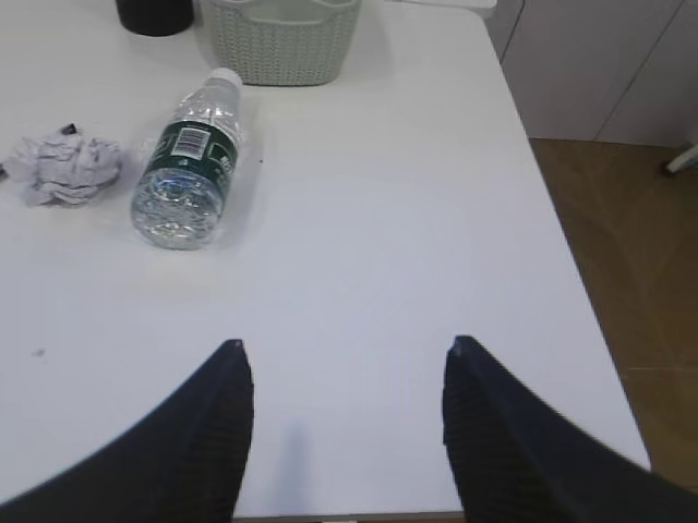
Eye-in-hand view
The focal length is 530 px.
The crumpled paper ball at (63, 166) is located 34.6 cm from the end effector's fingertips.
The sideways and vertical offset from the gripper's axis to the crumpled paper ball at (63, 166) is 19.8 cm to the left and 3.8 cm down.
